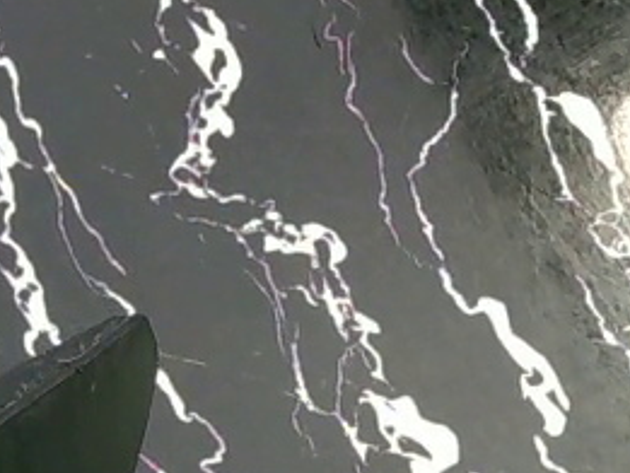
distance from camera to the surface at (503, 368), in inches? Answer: 12 inches
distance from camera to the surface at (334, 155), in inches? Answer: 12 inches
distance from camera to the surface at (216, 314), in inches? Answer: 14 inches
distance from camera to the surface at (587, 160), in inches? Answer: 11 inches
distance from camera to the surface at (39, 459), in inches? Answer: 4 inches
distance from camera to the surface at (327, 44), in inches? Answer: 12 inches
